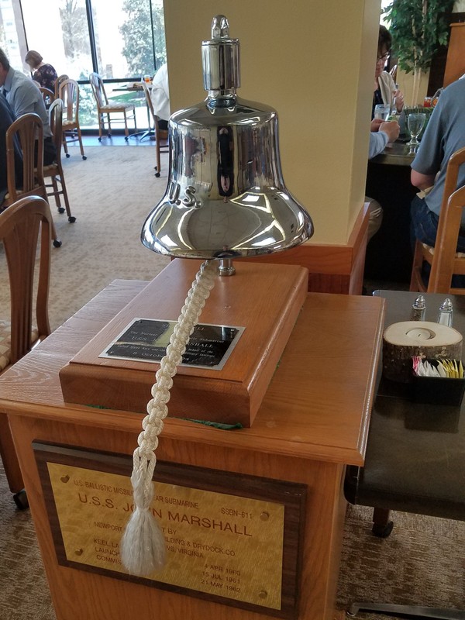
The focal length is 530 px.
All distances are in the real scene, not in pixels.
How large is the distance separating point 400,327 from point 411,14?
463 centimetres

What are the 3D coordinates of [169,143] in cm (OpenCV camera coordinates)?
(-7, -18, 59)

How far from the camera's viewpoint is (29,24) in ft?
22.1

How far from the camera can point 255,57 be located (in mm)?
1029

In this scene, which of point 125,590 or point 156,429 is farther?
point 125,590

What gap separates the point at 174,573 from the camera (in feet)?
2.61

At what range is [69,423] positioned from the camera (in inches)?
29.0

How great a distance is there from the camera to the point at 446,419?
0.78 metres

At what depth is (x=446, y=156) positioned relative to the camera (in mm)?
1902

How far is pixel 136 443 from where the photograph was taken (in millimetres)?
720

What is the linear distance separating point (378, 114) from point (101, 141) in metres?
4.77

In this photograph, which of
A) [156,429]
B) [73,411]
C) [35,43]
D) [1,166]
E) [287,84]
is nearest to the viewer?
[156,429]

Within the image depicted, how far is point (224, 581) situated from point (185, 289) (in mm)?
442

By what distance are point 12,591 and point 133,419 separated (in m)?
0.83

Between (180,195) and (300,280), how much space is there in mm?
368

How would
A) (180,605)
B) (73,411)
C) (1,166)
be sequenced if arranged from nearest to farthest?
1. (73,411)
2. (180,605)
3. (1,166)

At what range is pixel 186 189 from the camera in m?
0.55

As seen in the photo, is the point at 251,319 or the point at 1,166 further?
the point at 1,166

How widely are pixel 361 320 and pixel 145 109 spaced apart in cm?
672

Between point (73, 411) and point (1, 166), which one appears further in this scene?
point (1, 166)

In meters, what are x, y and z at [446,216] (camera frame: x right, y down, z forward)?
(0.58, -0.25, 1.44)

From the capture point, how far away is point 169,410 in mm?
661

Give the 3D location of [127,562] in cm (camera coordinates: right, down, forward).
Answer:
(-11, 27, 56)
